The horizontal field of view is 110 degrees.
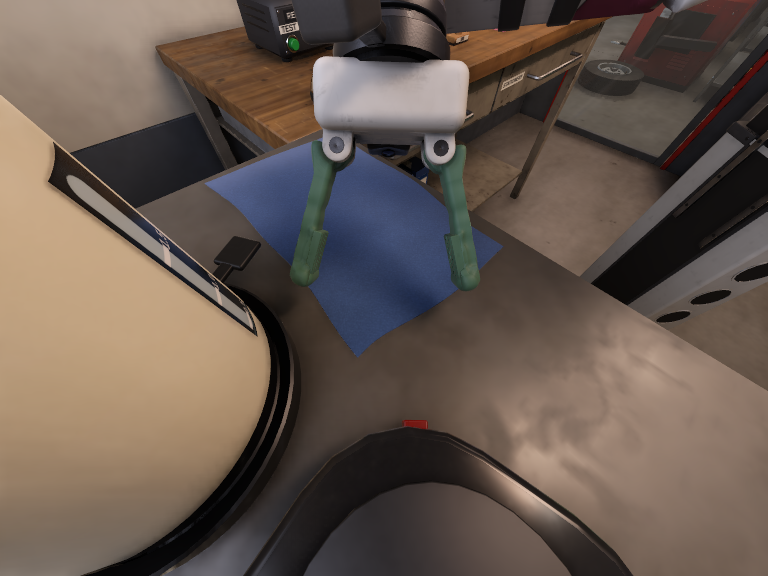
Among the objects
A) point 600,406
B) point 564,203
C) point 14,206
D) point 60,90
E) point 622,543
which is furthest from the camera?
point 564,203

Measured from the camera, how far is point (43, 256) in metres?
0.066

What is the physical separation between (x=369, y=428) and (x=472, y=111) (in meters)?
0.892

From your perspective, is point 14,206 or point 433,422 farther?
point 433,422

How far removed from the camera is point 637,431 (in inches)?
7.21

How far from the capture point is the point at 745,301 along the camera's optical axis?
4.208ft

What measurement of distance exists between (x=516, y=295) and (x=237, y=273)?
10.05 inches

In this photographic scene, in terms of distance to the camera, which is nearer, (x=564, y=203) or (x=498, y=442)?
(x=498, y=442)

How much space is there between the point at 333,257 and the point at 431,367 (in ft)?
0.447

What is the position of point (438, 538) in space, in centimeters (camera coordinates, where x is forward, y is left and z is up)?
(12.4, -2.5, -11.4)

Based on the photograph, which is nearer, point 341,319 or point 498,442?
point 498,442

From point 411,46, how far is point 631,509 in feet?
0.940

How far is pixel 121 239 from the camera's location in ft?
0.291

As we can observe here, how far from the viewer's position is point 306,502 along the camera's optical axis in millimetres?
133

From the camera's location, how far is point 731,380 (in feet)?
0.663

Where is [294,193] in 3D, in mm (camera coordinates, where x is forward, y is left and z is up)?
(318, 104, 110)

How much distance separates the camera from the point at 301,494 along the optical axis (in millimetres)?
136

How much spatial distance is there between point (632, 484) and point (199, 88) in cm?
91.3

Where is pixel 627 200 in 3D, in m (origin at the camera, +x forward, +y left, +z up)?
(1.682, -1.500, 0.539)

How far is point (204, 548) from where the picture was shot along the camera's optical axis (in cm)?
14.5

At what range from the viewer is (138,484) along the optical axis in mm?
98

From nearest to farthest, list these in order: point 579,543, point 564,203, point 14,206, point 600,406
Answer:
point 14,206 < point 579,543 < point 600,406 < point 564,203

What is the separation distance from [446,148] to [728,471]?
0.878 feet
